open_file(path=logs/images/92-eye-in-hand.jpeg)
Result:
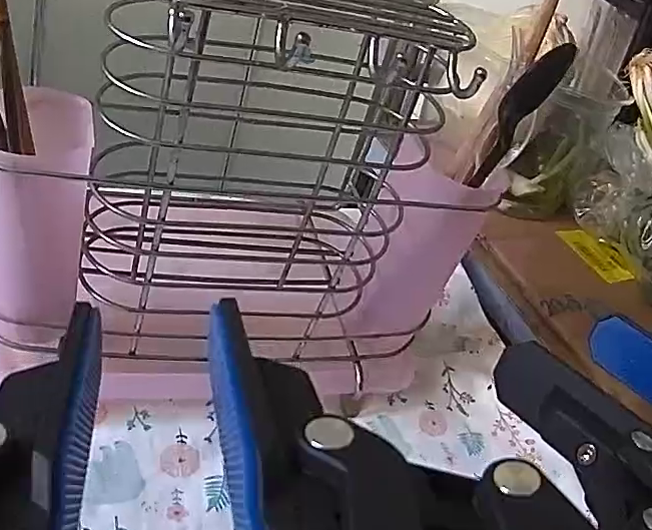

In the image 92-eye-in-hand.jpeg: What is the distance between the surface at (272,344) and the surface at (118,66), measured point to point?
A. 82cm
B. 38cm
A
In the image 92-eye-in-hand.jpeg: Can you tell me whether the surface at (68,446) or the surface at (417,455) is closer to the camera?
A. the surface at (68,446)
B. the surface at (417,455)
A
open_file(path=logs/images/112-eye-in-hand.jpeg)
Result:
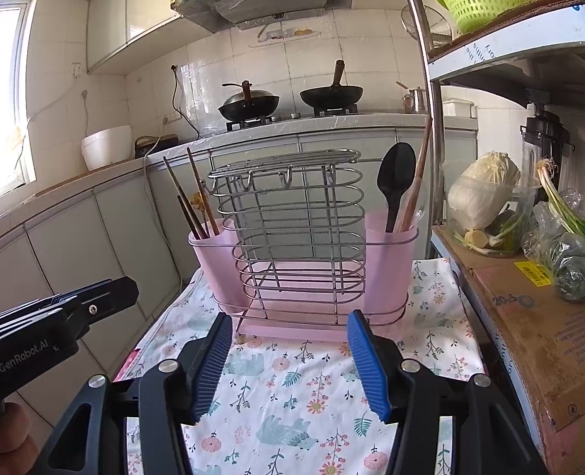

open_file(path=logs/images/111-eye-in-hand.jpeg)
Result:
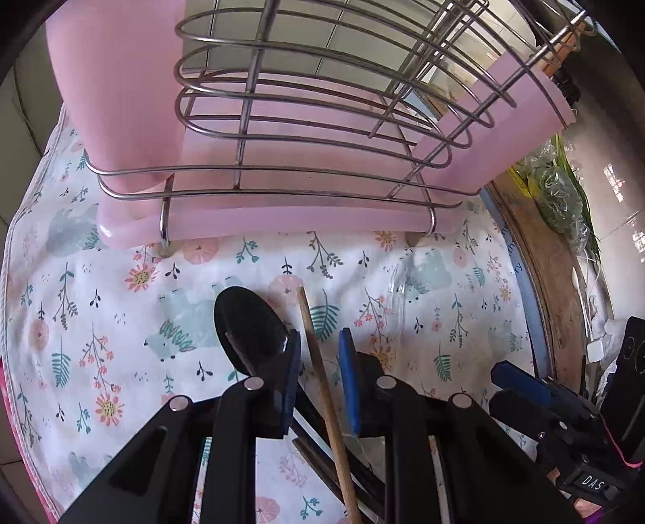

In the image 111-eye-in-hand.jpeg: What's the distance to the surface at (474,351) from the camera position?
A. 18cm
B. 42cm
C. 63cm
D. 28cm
A
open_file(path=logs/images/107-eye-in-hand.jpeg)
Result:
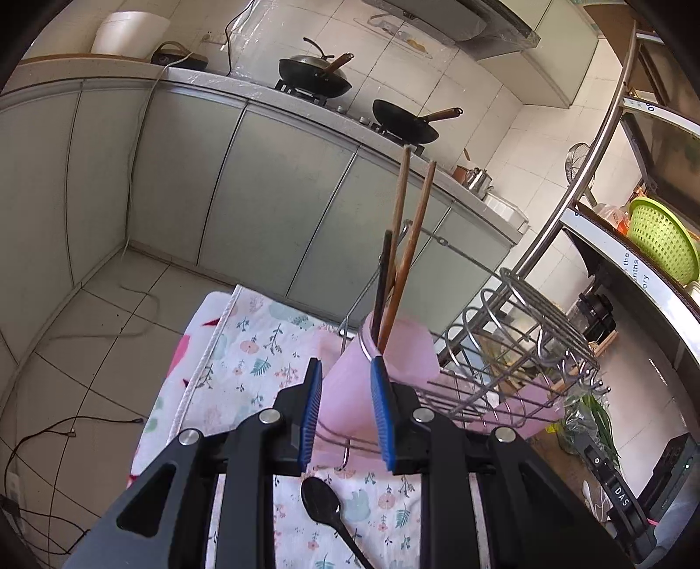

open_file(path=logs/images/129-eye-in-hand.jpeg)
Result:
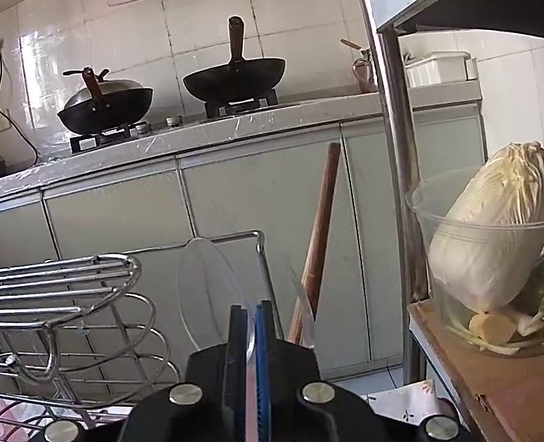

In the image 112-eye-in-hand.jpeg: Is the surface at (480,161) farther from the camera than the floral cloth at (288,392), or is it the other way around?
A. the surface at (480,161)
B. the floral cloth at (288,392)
A
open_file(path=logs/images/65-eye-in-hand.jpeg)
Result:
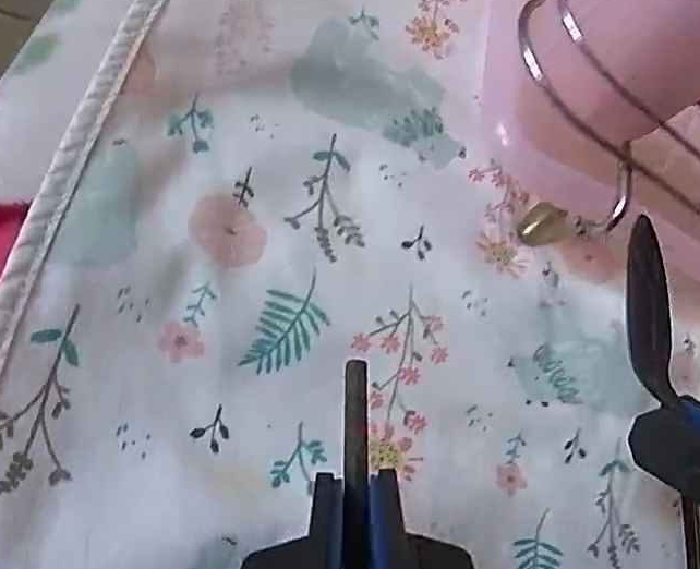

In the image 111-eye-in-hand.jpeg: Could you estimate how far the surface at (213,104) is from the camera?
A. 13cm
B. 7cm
A
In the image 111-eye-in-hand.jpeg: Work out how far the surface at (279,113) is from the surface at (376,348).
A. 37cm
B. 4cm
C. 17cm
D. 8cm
C
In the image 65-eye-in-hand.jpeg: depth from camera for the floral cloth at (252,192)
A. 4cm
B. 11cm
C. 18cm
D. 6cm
C
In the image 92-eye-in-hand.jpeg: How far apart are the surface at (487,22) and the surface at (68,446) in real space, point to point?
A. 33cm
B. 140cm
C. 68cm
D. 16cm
C
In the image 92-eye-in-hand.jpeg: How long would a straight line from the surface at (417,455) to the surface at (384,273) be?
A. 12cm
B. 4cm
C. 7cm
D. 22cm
A
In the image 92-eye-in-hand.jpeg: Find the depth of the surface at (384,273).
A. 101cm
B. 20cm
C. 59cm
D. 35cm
D
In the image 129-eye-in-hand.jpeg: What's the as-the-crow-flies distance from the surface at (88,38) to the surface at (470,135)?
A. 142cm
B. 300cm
A
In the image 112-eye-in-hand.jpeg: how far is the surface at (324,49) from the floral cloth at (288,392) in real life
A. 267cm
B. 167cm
B
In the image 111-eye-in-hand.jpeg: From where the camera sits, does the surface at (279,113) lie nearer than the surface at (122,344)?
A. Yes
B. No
B
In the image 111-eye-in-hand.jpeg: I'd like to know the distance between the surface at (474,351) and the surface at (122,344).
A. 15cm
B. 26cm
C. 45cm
B
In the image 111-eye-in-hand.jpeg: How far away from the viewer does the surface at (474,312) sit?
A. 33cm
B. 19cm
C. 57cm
B
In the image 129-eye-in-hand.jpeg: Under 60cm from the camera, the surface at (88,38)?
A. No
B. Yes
A
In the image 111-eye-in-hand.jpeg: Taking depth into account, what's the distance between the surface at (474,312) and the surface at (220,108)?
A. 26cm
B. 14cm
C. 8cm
A
